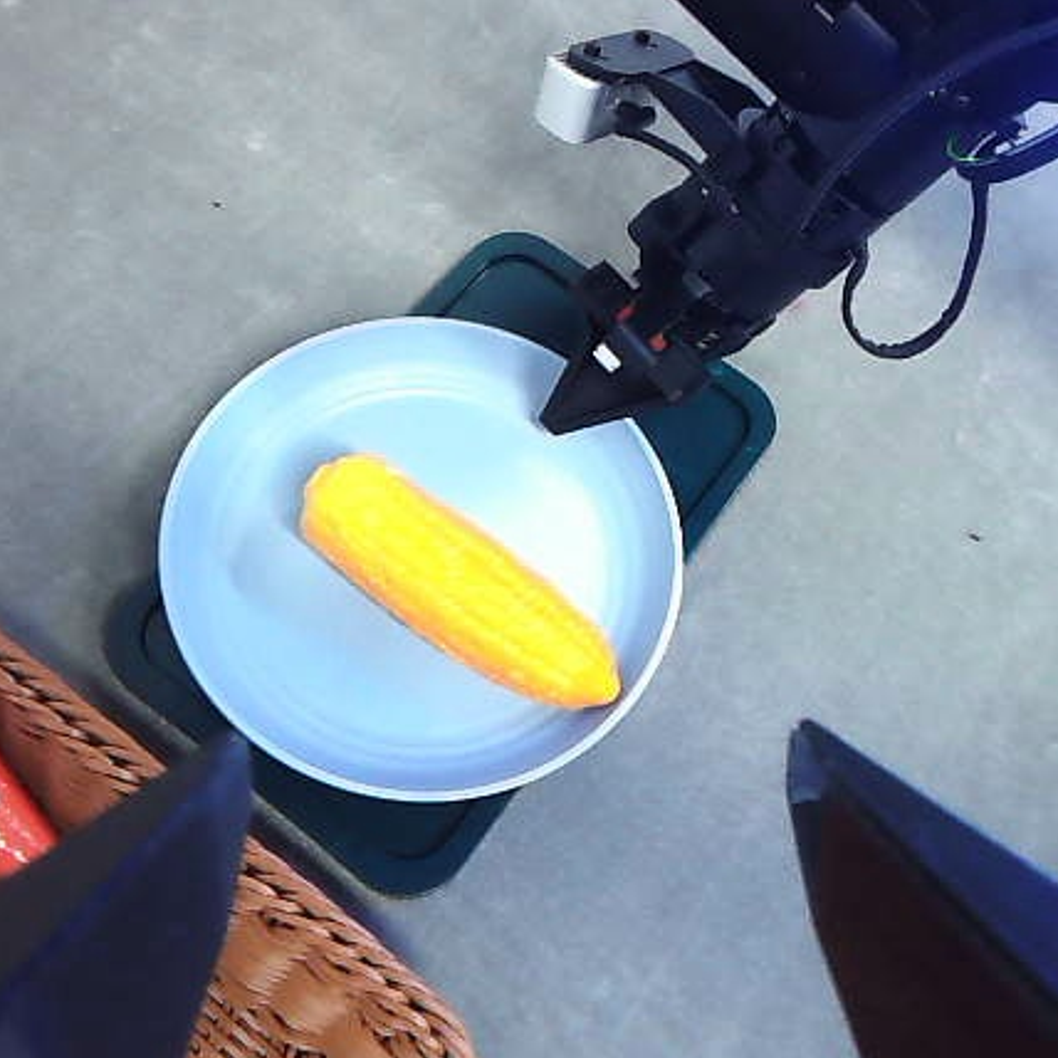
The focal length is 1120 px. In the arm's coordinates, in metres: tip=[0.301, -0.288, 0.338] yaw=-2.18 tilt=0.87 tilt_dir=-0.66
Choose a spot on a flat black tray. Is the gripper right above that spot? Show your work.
Flat black tray: pixel (727, 426)
Where the gripper would land: (485, 1006)
Offset right in the image ≈ 0.105 m
Offset up in the image ≈ 0.233 m
Image right, in the arm's axes = (cos(yaw), sin(yaw)) = (cos(-2.18), sin(-2.18)) = (-0.572, -0.820)
Image up, in the arm's axes = (-sin(yaw), cos(yaw)) = (0.820, -0.572)
Move = offset right × image right + offset up × image up = 0.105 × (-0.572, -0.820) + 0.233 × (0.820, -0.572) = (0.131, -0.219) m
New position = tip + move = (0.301, -0.288) + (0.131, -0.219) = (0.432, -0.507) m
Distance to move = √(0.131² + (-0.219)²) = 0.255 m
Lined up (within 0.02 m)? 0.255 ≥ 0.02, so no
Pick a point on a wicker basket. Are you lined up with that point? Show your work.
Wicker basket: pixel (307, 982)
Where the gripper would land: (485, 1006)
Offset right in the image ≈ -0.057 m
Offset up in the image ≈ 0.003 m
Image right, in the arm's axes = (cos(yaw), sin(yaw)) = (cos(-2.18), sin(-2.18)) = (-0.572, -0.820)
Image up, in the arm's axes = (-sin(yaw), cos(yaw)) = (0.820, -0.572)
Move = offset right × image right + offset up × image up = -0.057 × (-0.572, -0.820) + 0.003 × (0.820, -0.572) = (0.035, 0.045) m
New position = tip + move = (0.301, -0.288) + (0.035, 0.045) = (0.336, -0.243) m
Distance to move = √(0.035² + 0.045²) = 0.057 m
Lined up (within 0.02 m)? 0.057 ≥ 0.02, so no
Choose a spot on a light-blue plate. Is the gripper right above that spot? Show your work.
Light-blue plate: pixel (285, 634)
Where the gripper would land: (485, 1006)
Offset right in the image ≈ -0.081 m
Offset up in the image ≈ 0.131 m
Image right, in the arm's axes = (cos(yaw), sin(yaw)) = (cos(-2.18), sin(-2.18)) = (-0.572, -0.820)
Image up, in the arm's axes = (-sin(yaw), cos(yaw)) = (0.820, -0.572)
Move = offset right × image right + offset up × image up = -0.081 × (-0.572, -0.820) + 0.131 × (0.820, -0.572) = (0.154, -0.009) m
New position = tip + move = (0.301, -0.288) + (0.154, -0.009) = (0.455, -0.297) m
Distance to move = √(0.154² + (-0.009)²) = 0.154 m
Lined up (within 0.02 m)? 0.154 ≥ 0.02, so no
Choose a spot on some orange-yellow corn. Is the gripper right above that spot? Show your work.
Orange-yellow corn: pixel (456, 577)
Where the gripper would land: (485, 1006)
Offset right in the image ≈ -0.014 m
Offset up in the image ≈ 0.137 m
Image right, in the arm's axes = (cos(yaw), sin(yaw)) = (cos(-2.18), sin(-2.18)) = (-0.572, -0.820)
Image up, in the arm's axes = (-sin(yaw), cos(yaw)) = (0.820, -0.572)
Move = offset right × image right + offset up × image up = -0.014 × (-0.572, -0.820) + 0.137 × (0.820, -0.572) = (0.120, -0.067) m
New position = tip + move = (0.301, -0.288) + (0.120, -0.067) = (0.421, -0.355) m
Distance to move = √(0.120² + (-0.067)²) = 0.137 m
Lined up (within 0.02 m)? 0.137 ≥ 0.02, so no
